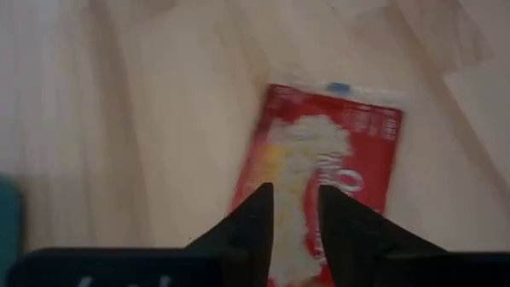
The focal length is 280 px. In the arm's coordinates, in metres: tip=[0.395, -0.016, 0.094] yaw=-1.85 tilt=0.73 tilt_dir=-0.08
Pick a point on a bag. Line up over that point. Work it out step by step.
Bag: pixel (342, 155)
Going straight down, the gripper lands at: (313, 223)
Error right in the image ≈ 0.024 m
Error up in the image ≈ 0.047 m
Image right, in the arm's axes = (cos(yaw), sin(yaw)) = (cos(-1.85), sin(-1.85)) = (-0.276, -0.961)
Image up, in the arm's axes = (-sin(yaw), cos(yaw)) = (0.961, -0.276)
Move = error right · image right + error up · image up = 0.024 · (-0.276, -0.961) + 0.047 · (0.961, -0.276) = (0.039, -0.036) m
Target = tip + move = (0.395, -0.016) + (0.039, -0.036) = (0.434, -0.052) m
Distance to move = √(0.039² + (-0.036)²) = 0.053 m
Already lined up (within 0.02 m)? 0.053 ≥ 0.02, so no
